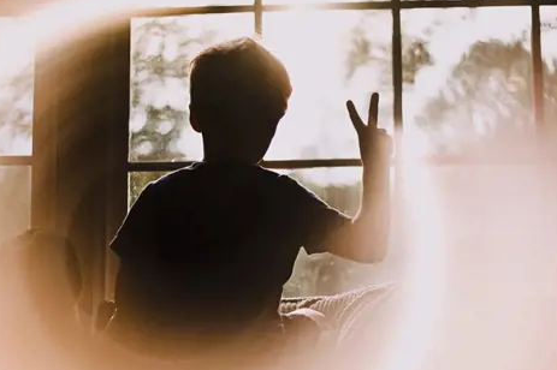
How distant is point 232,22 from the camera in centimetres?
183

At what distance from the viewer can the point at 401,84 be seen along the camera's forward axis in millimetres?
1750

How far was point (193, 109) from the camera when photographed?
1345 millimetres

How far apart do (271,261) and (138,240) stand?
0.23 meters

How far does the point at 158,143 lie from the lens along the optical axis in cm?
183

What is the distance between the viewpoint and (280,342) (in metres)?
1.25

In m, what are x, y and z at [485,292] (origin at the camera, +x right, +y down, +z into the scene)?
(0.30, 0.16, 1.10)

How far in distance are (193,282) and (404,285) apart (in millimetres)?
358

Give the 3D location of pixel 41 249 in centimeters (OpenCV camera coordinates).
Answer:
(-42, 11, 134)

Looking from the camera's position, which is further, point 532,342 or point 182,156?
point 182,156

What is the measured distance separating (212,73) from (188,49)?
1.88 ft

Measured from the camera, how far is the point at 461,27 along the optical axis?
1.75 m

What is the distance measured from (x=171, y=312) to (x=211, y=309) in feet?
0.22

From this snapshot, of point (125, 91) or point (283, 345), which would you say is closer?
point (283, 345)

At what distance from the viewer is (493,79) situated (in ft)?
5.67

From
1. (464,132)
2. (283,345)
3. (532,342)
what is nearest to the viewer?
(532,342)

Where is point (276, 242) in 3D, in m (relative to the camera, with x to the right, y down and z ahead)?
(0.00, 0.10, 1.29)

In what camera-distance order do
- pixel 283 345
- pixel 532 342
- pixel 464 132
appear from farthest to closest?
pixel 464 132
pixel 283 345
pixel 532 342

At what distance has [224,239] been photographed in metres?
1.28

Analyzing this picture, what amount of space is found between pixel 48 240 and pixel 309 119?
27.6 inches

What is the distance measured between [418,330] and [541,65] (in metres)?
0.88

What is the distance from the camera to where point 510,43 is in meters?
1.73

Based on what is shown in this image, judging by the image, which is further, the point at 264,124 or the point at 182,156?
the point at 182,156
